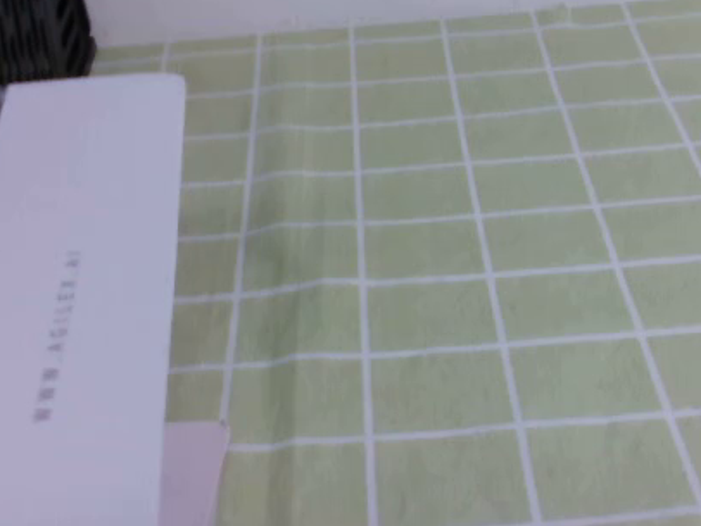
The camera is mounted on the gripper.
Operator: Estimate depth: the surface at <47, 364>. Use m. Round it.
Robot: 0.20 m.
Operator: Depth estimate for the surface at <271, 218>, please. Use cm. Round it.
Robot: 44 cm.
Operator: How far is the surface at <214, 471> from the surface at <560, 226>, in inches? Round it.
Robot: 7 in.
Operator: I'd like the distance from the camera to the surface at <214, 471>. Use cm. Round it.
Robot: 33 cm.
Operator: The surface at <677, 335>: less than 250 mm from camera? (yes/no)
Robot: No.
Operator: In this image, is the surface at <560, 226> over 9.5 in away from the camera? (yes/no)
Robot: Yes.
